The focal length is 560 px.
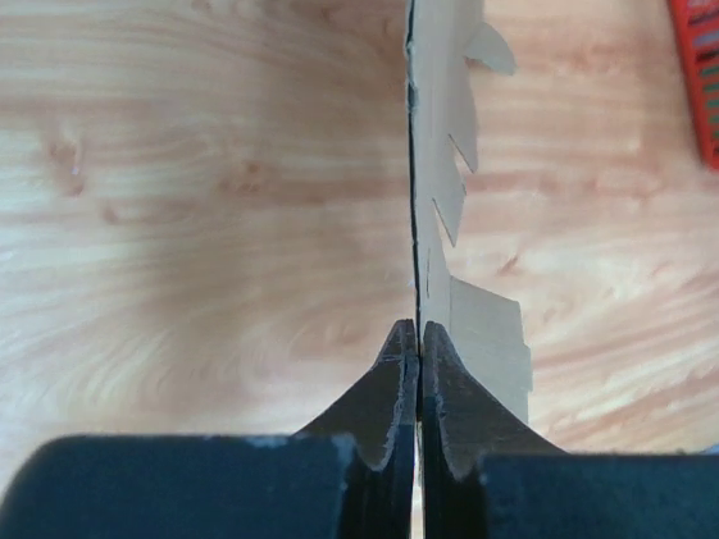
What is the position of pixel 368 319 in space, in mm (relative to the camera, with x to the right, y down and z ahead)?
(7, 32, 355)

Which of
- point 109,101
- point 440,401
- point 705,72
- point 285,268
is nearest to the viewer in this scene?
point 440,401

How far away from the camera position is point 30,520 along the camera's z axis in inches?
1.29

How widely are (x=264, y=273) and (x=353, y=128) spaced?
0.106 m

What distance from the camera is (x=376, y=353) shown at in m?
0.357

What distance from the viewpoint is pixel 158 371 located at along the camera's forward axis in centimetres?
30.6

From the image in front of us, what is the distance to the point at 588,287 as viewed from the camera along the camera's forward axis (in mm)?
434

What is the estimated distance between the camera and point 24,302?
0.282 metres

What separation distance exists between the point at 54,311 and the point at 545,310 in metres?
0.318

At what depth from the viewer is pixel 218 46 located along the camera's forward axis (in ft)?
1.045

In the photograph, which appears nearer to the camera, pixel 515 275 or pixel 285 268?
pixel 285 268

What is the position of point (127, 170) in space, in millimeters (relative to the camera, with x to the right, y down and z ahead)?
(-118, -51, 300)

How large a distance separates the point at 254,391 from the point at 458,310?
0.466ft

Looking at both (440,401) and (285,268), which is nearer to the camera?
(440,401)

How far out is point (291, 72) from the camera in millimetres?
335

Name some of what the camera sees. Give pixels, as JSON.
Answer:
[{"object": "sheet", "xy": [436, 109]}]

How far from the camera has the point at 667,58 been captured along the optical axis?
477 millimetres

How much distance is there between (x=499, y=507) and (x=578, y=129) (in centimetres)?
45.2
